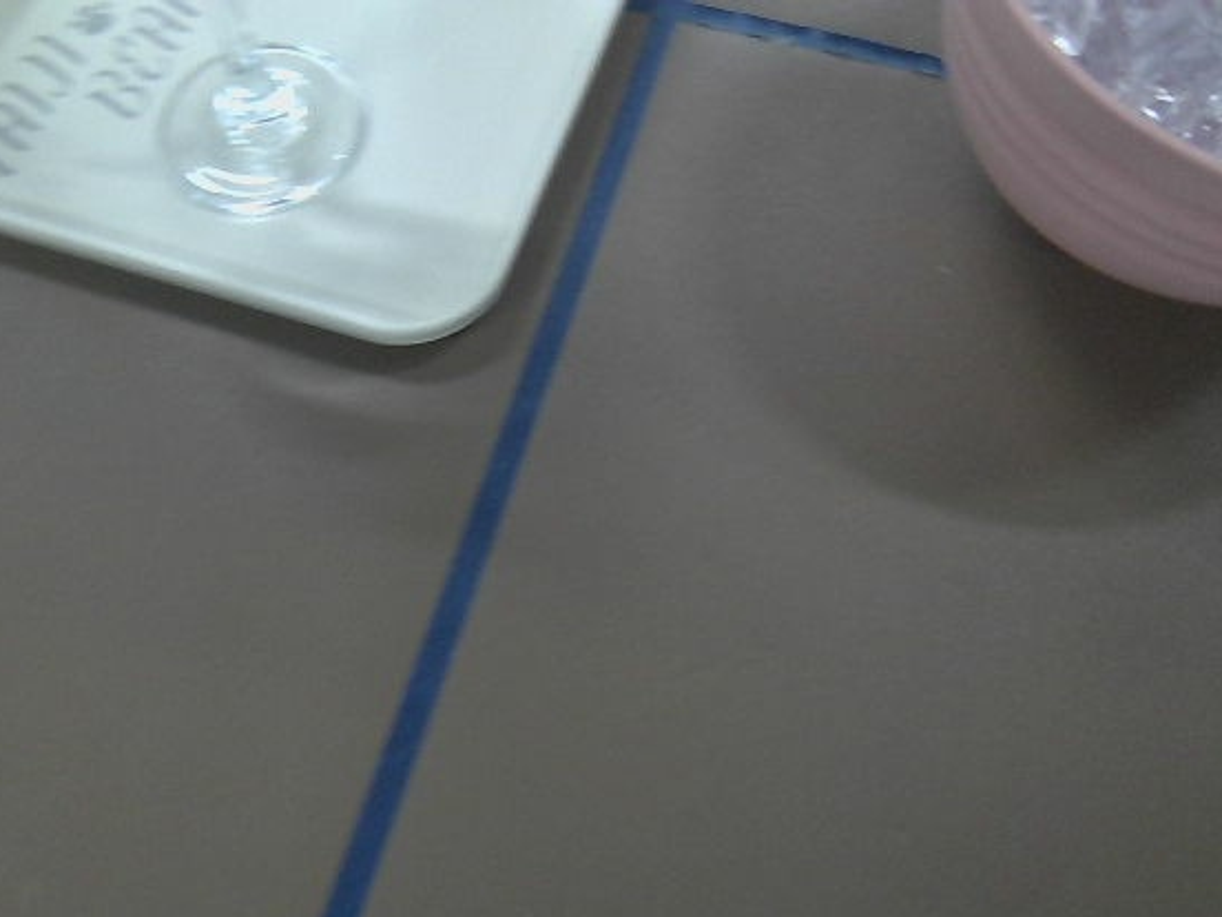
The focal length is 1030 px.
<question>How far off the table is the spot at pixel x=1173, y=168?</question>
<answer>Its height is 0.088 meters.</answer>
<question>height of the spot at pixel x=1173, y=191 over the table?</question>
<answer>Its height is 0.081 meters.</answer>
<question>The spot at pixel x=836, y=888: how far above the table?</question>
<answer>Its height is 0.000 meters.</answer>
